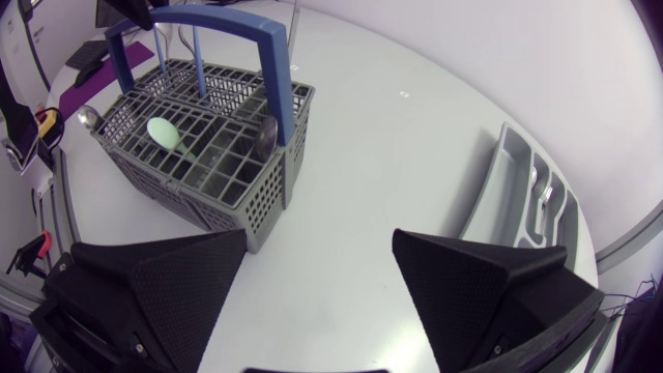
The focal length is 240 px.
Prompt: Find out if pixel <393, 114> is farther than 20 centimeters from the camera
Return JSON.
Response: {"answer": true}

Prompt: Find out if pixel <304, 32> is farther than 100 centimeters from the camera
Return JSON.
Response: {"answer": false}

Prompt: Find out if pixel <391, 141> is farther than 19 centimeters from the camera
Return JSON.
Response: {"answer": true}

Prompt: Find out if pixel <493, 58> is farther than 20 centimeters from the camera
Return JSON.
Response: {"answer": true}

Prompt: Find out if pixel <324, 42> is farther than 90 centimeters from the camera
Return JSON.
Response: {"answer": false}

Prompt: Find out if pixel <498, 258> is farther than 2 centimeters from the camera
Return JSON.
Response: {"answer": true}

